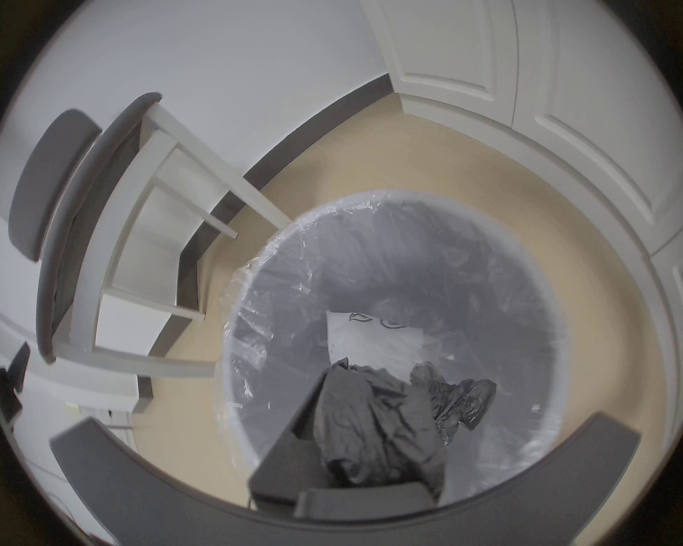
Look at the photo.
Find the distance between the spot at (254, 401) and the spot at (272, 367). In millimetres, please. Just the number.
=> 34
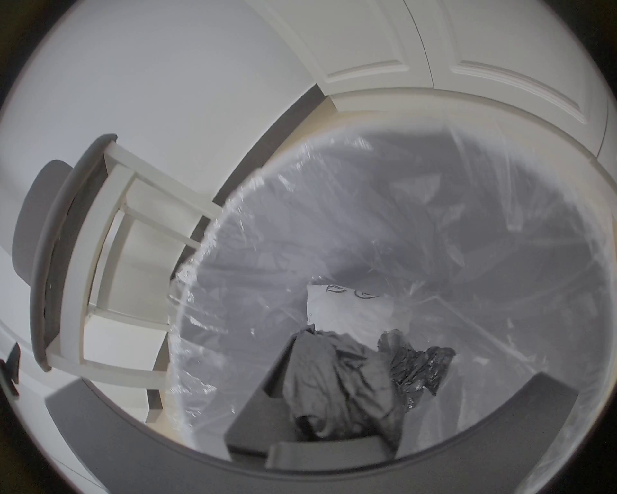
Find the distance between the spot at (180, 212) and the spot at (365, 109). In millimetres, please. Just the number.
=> 825
